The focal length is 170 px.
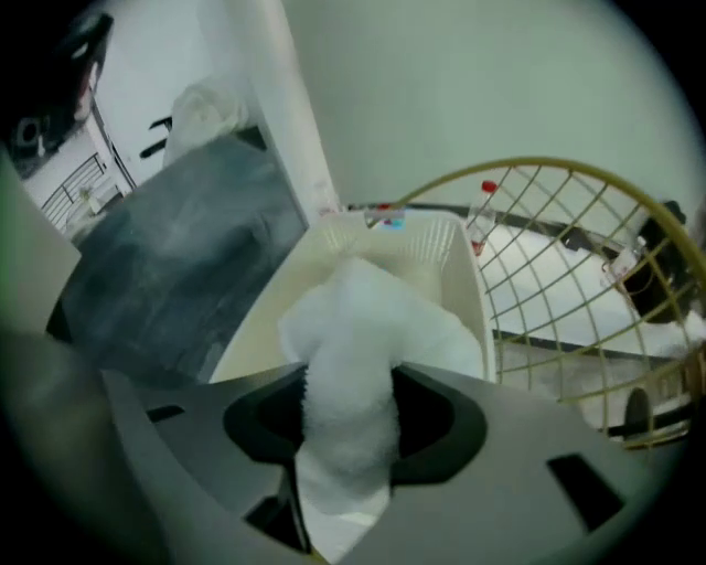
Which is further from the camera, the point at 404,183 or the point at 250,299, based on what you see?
the point at 404,183

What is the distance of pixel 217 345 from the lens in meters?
0.279

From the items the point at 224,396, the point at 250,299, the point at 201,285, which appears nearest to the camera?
the point at 224,396

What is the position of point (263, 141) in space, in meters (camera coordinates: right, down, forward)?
(-0.195, -0.299, 0.274)

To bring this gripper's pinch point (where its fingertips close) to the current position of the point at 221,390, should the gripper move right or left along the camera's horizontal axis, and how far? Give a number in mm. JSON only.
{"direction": "left", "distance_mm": 43}

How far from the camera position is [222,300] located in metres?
0.283

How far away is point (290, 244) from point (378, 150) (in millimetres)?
350

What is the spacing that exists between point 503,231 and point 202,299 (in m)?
0.794

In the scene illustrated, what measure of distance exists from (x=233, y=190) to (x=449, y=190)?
0.539 meters

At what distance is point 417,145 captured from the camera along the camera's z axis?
1.128 feet

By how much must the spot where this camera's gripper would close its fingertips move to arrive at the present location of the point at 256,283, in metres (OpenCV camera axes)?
(-0.214, -0.043, 0.244)

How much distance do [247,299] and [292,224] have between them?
0.222 meters

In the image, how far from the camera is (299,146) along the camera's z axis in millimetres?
355

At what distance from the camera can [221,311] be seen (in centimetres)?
28.3

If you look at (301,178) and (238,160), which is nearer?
(238,160)

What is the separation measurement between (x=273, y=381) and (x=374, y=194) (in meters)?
0.519

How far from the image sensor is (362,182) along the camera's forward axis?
17.90 inches

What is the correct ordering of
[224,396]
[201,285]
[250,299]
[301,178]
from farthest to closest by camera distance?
[301,178] → [250,299] → [201,285] → [224,396]

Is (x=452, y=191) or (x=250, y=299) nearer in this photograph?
(x=250, y=299)

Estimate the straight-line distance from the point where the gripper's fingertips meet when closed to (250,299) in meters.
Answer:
0.326

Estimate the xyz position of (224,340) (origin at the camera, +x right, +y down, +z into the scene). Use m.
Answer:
(-0.274, 0.132, 0.292)

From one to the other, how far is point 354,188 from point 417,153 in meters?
0.206

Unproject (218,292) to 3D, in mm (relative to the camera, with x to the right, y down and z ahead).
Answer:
(-263, 28, 275)

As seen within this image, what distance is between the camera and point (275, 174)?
1.087ft

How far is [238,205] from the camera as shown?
10.98 inches

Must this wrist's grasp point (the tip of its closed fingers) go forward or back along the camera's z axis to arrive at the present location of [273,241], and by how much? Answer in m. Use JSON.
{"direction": "forward", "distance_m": 0.266}

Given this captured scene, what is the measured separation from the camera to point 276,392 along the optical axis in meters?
0.057
